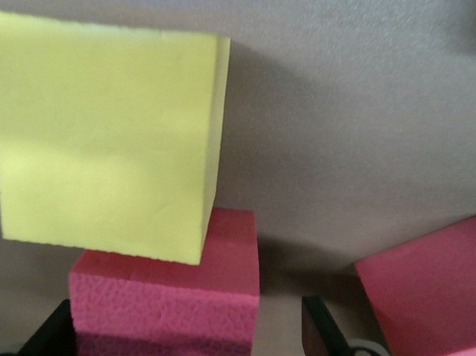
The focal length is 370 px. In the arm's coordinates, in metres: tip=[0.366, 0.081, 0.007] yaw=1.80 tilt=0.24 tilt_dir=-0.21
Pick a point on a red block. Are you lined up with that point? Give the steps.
Red block: at (163, 319)
Going straight down, the gripper lands at: (193, 302)
Offset right in the image ≈ -0.001 m
Offset up in the image ≈ 0.030 m (as if seen from straight overhead; perspective puts the point's pixel below the landing spot)
Image right, in the arm's axes = (cos(yaw), sin(yaw)) = (cos(1.80), sin(1.80)) = (-0.227, 0.974)
Image up, in the arm's axes = (-sin(yaw), cos(yaw)) = (-0.974, -0.227)
Move = offset right × image right + offset up × image up = -0.001 × (-0.227, 0.974) + 0.030 × (-0.974, -0.227) = (-0.029, -0.008) m
Goal = tip + move = (0.366, 0.081) + (-0.029, -0.008) = (0.337, 0.073) m
Length of the move = √((-0.029)² + (-0.008)²) = 0.030 m
Lined up (within 0.02 m)? 0.030 ≥ 0.02, so no
